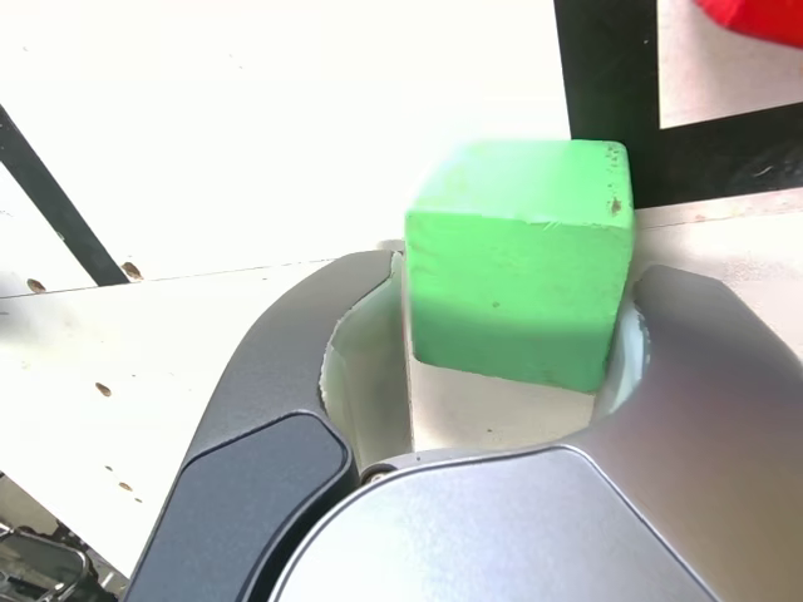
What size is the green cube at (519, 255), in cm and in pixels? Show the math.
Physical size ≈ 5.3 cm
Endpoints: (519, 141), (519, 380)
Size in the image = 380 - 141 = 239 px
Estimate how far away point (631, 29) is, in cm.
9.5
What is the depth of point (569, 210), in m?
0.085
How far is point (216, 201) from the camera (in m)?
0.155
